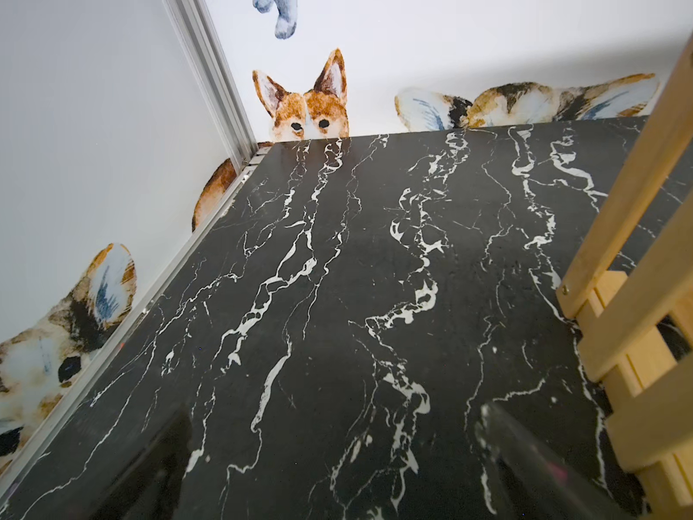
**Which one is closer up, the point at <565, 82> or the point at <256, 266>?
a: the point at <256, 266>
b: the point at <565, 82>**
a

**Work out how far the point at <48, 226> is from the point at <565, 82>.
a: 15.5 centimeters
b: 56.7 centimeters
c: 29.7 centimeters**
b

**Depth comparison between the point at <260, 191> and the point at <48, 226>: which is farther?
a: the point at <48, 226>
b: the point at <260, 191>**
b

